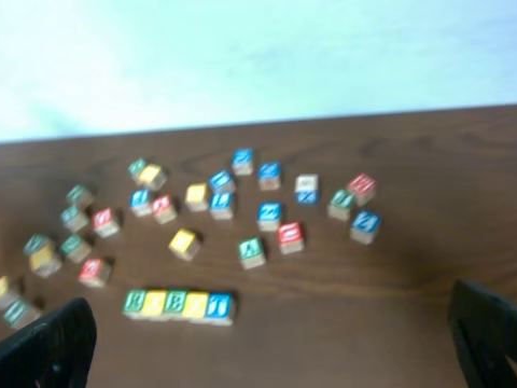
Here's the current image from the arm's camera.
From the fingertips, the distance to the plain-faced cube located at x=183, y=246 comes to 17.3 inches.
Relative to the end effector, the yellow block located at x=197, y=298 falls on the left.
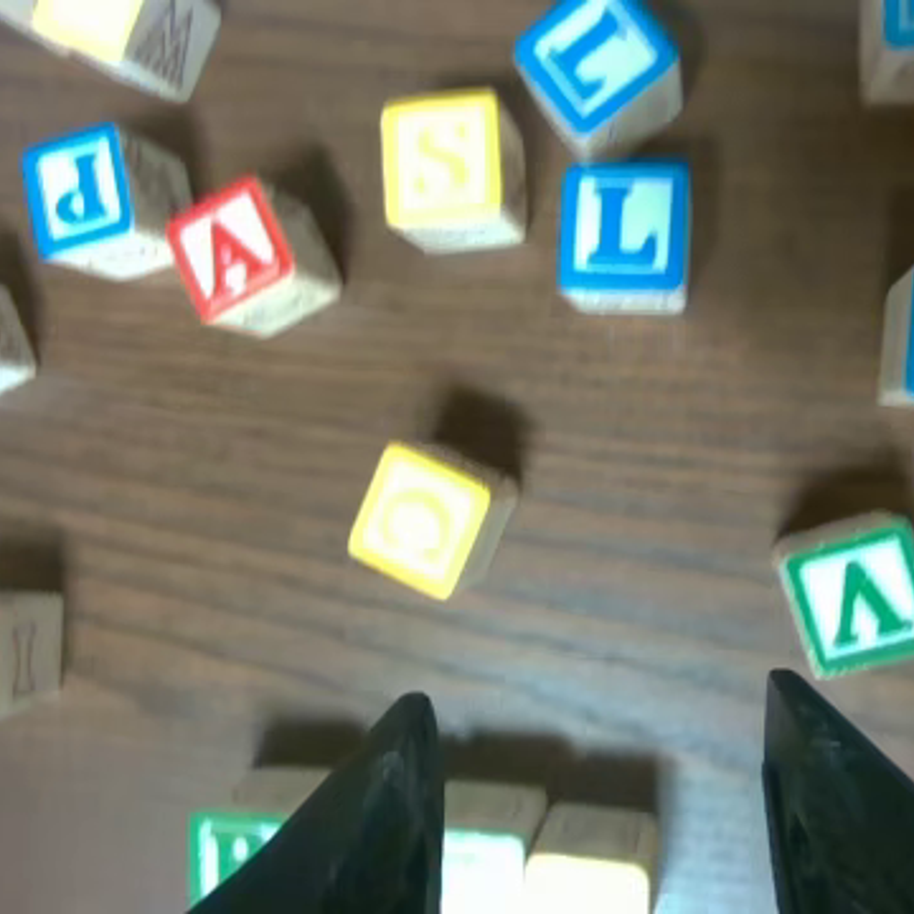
From the fingertips, the distance to the yellow block located at x=425, y=506 comes to 4.6 inches.
